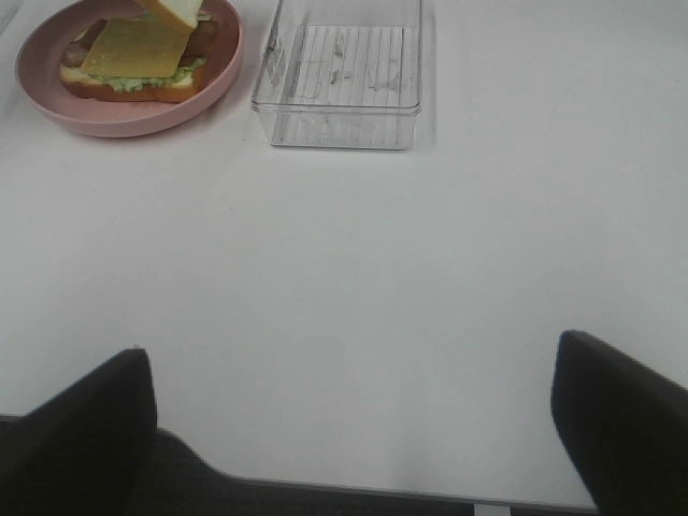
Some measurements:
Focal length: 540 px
Q: Depth to point (x=369, y=67), please. Give it in inches. No need to be exact.
A: The depth is 20 in.
Q: I wonder if point (x=429, y=162) is further away from the camera than point (x=561, y=490). (yes/no)
A: Yes.
Q: In terms of depth, which comes first from the camera: point (x=4, y=70) or point (x=612, y=450)?
A: Point (x=612, y=450) is closer.
Q: Which is further off, point (x=593, y=453) or point (x=290, y=74)?
A: Looks like point (x=290, y=74).
